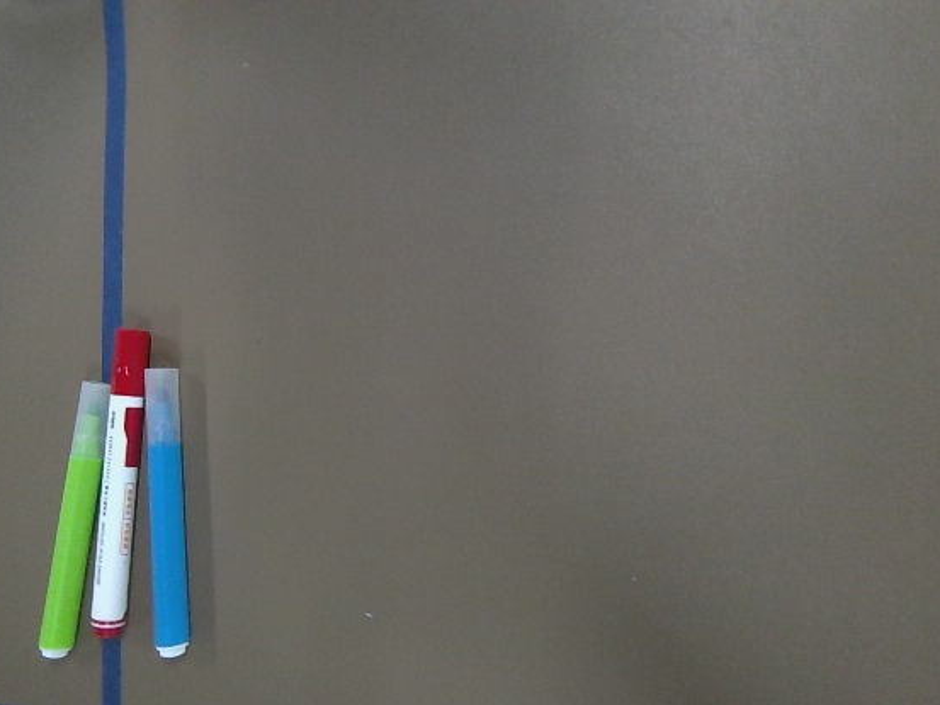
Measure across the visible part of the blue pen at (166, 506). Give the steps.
True size ≈ 13.1 cm
Edge pixels: (161, 368), (173, 655)
Size in the image = sqrt((173 - 161)^2 + (655 - 368)^2) = 287 px
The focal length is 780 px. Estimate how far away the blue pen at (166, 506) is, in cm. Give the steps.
Depth = focal length * true size / size in the image = 780 * 13.1 / 287 = 35.6 cm
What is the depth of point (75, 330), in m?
0.379
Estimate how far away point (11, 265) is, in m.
0.385
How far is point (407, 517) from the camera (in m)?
0.347
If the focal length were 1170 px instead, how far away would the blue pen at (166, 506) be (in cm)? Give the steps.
Depth = focal length * true size / size in the image = 1170 * 13.1 / 287 = 53.4 cm
